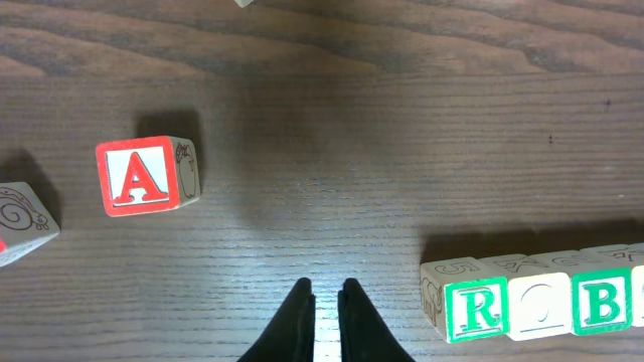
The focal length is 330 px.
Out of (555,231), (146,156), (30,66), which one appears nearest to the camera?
(146,156)

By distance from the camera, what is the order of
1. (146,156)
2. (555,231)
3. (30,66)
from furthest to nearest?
(555,231) > (30,66) > (146,156)

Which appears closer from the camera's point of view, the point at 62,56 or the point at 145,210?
the point at 145,210

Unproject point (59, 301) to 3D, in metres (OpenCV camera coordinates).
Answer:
(-0.131, 0.059, 0.160)

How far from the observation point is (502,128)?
0.570ft

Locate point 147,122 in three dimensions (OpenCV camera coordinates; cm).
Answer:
(-8.6, -2.9, 15.8)

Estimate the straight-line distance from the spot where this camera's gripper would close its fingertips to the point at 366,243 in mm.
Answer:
79

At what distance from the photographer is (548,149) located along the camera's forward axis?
0.177 meters

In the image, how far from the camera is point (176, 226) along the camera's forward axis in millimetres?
163

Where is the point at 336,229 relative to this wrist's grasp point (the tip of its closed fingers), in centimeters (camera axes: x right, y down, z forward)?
(0.7, -0.9, 7.4)

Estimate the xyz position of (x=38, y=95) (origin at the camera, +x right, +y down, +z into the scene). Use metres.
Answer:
(-0.136, -0.041, 0.154)

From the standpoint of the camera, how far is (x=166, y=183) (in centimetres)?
13.1

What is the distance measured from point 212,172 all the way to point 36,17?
107 mm

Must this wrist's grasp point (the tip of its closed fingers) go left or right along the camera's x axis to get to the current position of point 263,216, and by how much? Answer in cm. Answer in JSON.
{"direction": "left", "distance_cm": 3.0}

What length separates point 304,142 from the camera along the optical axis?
0.543 feet

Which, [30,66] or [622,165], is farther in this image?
[622,165]

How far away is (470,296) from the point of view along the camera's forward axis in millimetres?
145

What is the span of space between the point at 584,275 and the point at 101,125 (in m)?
0.238

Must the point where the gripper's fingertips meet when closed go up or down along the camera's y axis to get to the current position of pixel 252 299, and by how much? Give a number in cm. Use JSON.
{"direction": "down", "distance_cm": 2.7}

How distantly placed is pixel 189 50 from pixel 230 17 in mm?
26

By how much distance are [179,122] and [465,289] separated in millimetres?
155

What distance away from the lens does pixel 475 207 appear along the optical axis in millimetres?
175

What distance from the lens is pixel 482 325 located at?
0.146 metres

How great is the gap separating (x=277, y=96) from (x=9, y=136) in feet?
0.420

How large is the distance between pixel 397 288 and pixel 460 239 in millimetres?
42

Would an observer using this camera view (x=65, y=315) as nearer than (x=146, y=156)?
No

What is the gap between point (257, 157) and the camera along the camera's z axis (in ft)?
0.538
